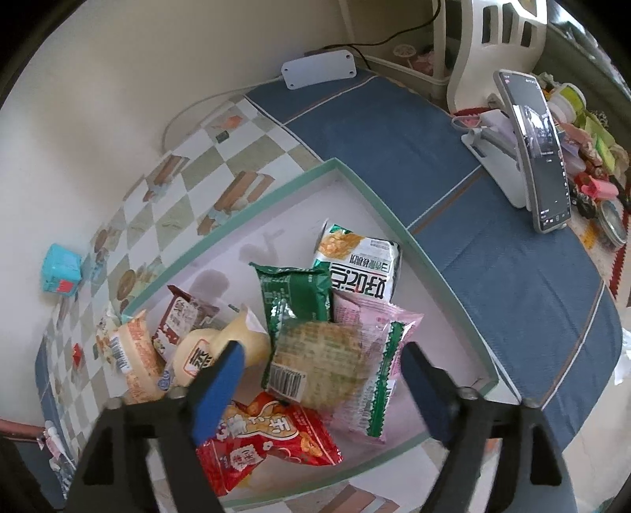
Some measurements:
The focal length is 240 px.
Prompt: Work out how far pixel [215, 182] is from the camera's viewpoint. Give it in cm. Leave out the unit.
Response: 27

Prompt: Is pixel [434, 408] less than 16 centimeters out from the lens?
Response: Yep.

Prompt: Guess how far pixel [226, 277] is from the lens. Give it in cm. Leave out the unit.
Response: 23

Prompt: I want to know how far pixel [512, 342] is from the camera. Give it in cm. Leave out the unit.
Response: 15

Prompt: How far does the camera sit from pixel [122, 199] (cm)? Leave out the unit.
Response: 33

Prompt: Give me the range from the camera to pixel [327, 186]. Give it in cm. Leave out the unit.
Response: 23

